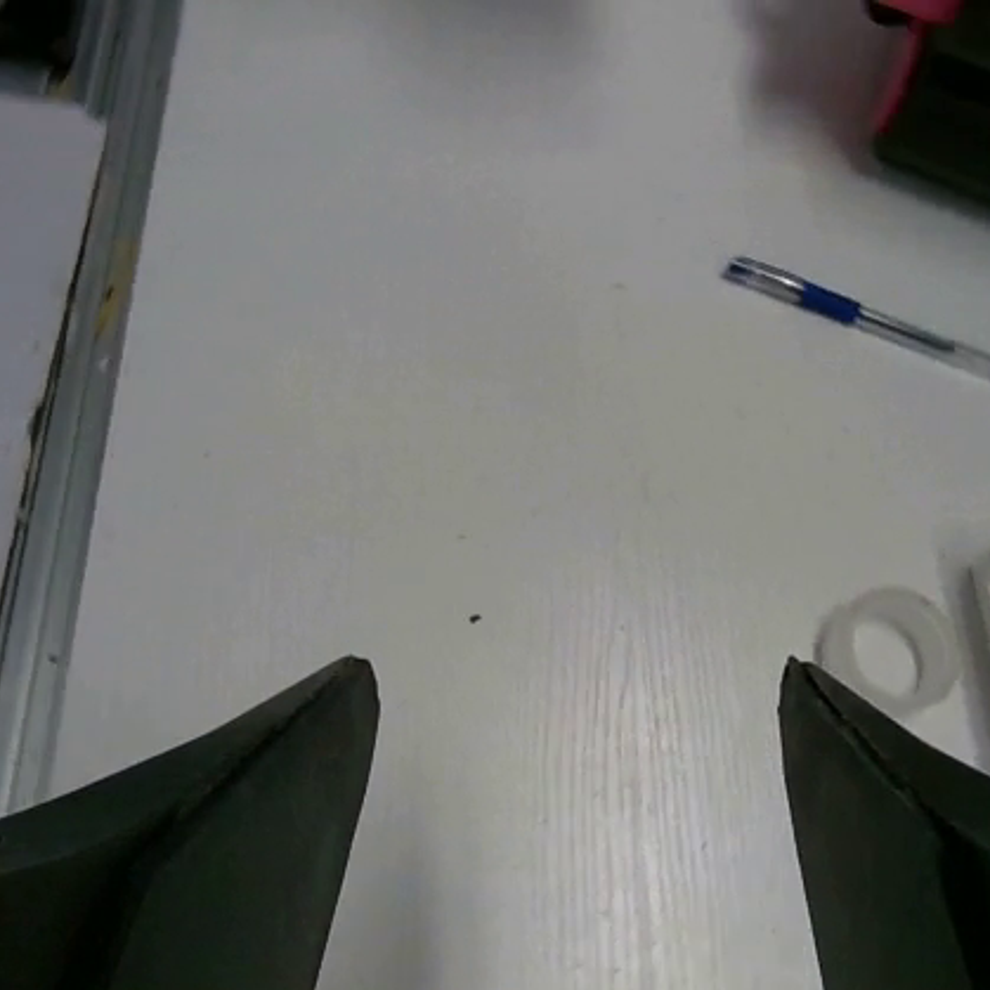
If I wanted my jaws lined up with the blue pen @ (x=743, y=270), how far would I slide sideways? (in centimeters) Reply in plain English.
The lateral move that lines the hand up with the blue pen @ (x=743, y=270) is 6.5 centimeters to the right.
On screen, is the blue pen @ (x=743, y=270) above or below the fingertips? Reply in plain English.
In the frame, the blue pen @ (x=743, y=270) is above the fingertips.
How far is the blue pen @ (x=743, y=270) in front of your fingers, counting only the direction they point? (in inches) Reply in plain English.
In the pointing direction, the distance still to close between the jaws and the blue pen @ (x=743, y=270) is 12.1 inches.
